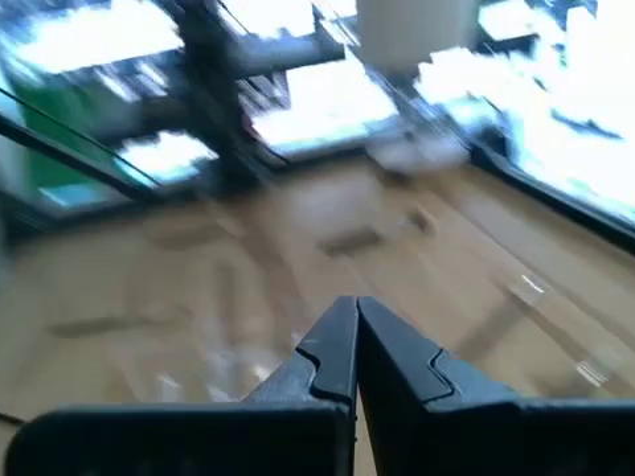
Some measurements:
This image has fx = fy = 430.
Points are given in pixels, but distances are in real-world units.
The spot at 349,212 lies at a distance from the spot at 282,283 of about 173 mm.
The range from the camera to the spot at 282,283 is 478 mm.
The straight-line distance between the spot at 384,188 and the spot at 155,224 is 360 mm.
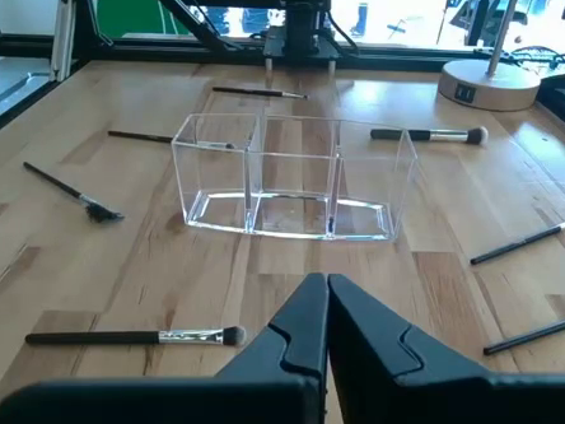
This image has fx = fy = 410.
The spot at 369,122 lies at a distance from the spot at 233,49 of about 304 mm.
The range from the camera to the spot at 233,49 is 703 mm.
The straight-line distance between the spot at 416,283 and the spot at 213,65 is 538 mm.
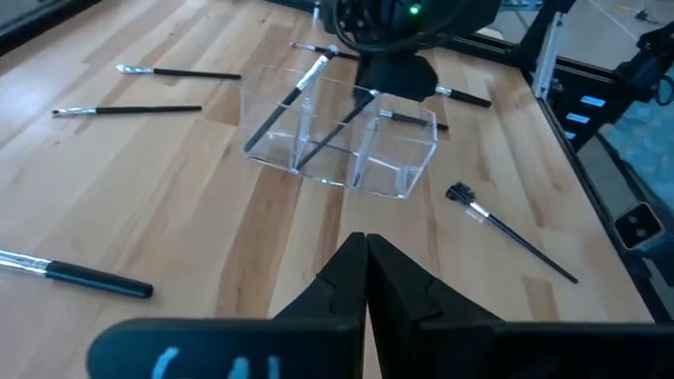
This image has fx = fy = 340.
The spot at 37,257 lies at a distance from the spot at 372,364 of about 255 mm.
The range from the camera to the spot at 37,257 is 246 mm.
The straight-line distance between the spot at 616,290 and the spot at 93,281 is 466 mm.
